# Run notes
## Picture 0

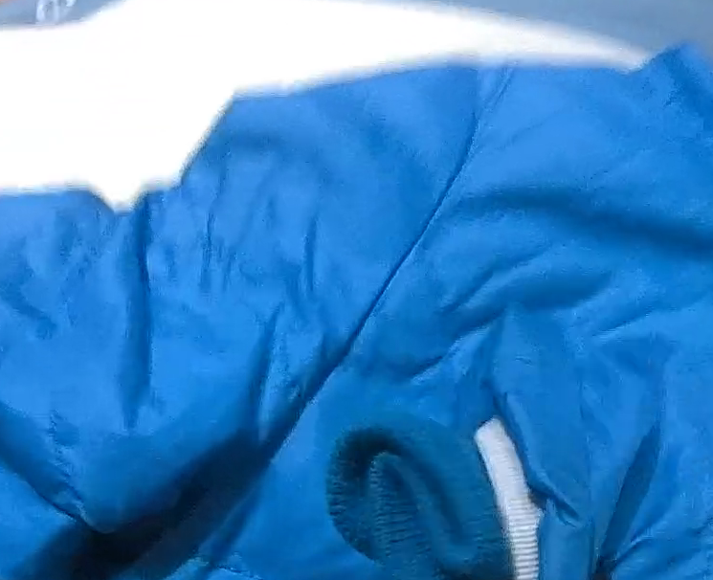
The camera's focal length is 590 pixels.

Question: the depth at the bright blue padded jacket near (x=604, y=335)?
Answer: 158mm

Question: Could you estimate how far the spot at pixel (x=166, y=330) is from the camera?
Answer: 149mm

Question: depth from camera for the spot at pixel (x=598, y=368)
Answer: 150mm

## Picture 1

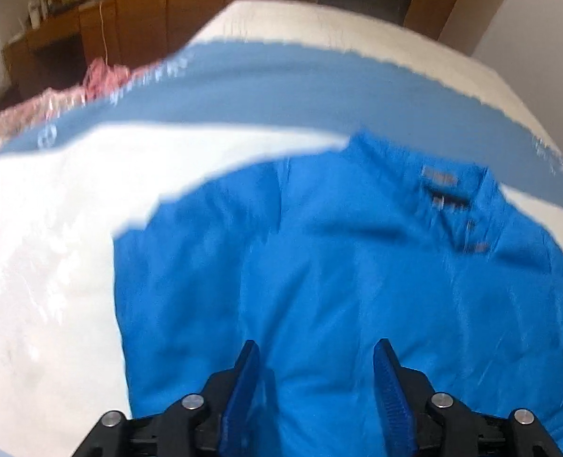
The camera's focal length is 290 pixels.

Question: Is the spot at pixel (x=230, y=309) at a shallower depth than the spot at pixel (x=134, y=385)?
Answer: nope

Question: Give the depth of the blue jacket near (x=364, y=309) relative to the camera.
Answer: 166mm

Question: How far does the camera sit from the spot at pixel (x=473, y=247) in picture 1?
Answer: 224mm

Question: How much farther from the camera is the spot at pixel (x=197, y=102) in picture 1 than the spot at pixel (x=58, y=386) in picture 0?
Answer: 171mm

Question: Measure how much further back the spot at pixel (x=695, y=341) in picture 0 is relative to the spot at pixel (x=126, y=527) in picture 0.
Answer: 31mm

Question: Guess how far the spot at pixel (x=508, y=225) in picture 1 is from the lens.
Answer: 246mm

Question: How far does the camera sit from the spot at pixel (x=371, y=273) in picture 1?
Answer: 183mm

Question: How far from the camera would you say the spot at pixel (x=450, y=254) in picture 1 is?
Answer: 209mm

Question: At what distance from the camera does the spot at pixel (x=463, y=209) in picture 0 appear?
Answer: 178mm

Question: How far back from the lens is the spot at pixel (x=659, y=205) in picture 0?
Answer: 176mm

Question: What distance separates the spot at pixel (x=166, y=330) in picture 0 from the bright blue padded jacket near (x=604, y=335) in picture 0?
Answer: 121mm

